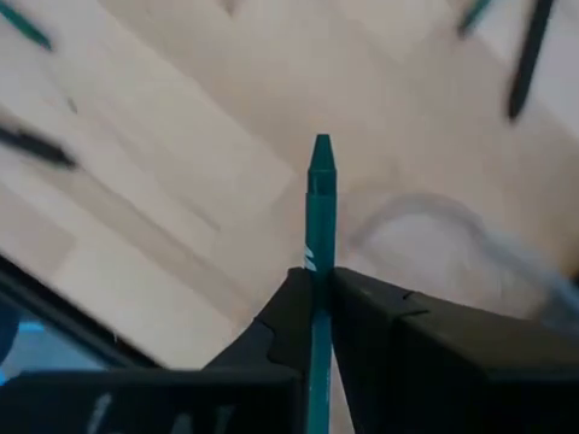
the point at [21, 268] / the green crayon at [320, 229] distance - 290 mm
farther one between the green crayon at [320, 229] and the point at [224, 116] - the point at [224, 116]
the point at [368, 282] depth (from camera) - 94 mm
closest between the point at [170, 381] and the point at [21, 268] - the point at [170, 381]
